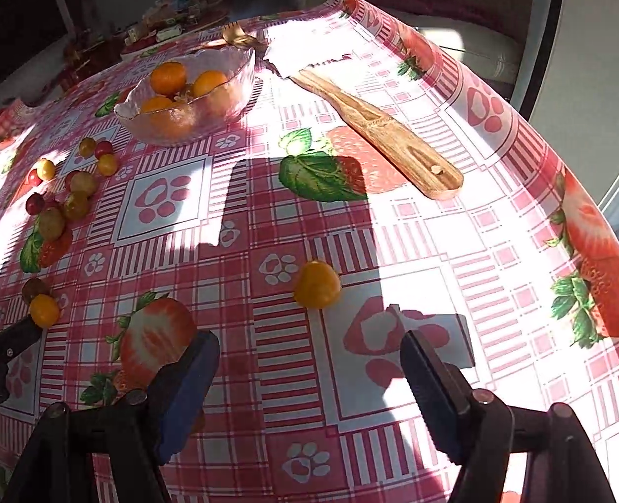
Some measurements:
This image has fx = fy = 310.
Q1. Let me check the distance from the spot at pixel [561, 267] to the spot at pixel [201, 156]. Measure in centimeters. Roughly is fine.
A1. Close to 25 cm.

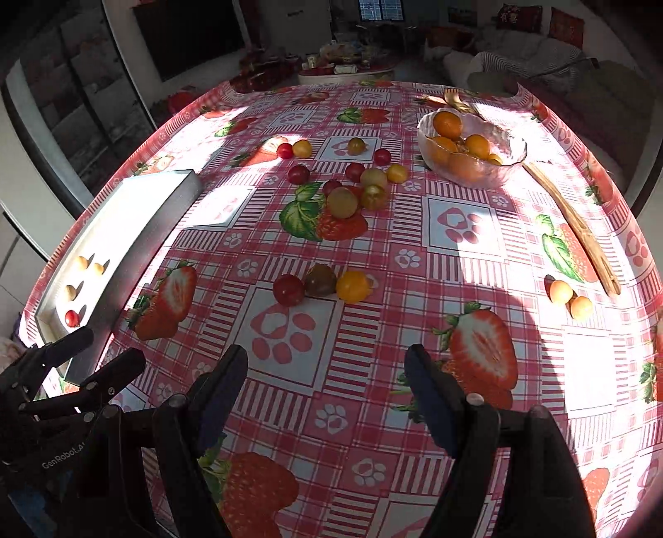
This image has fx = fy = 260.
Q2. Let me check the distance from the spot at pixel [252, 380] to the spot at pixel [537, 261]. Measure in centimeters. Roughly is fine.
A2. Close to 24 cm.

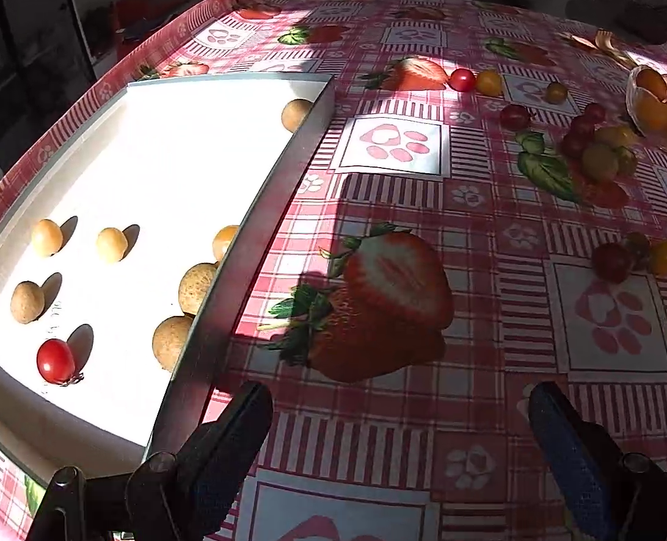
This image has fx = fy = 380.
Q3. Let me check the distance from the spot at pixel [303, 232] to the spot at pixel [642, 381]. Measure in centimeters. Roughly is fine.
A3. Close to 19 cm.

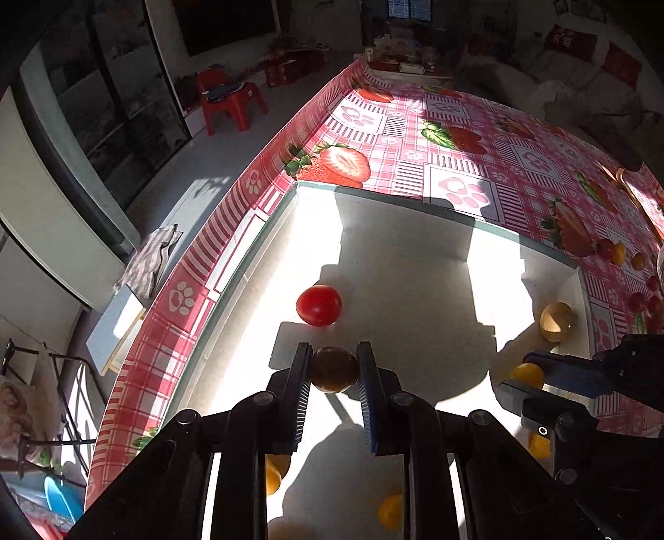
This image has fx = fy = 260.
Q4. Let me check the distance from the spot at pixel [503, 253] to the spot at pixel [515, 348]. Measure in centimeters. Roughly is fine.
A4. Close to 6 cm.

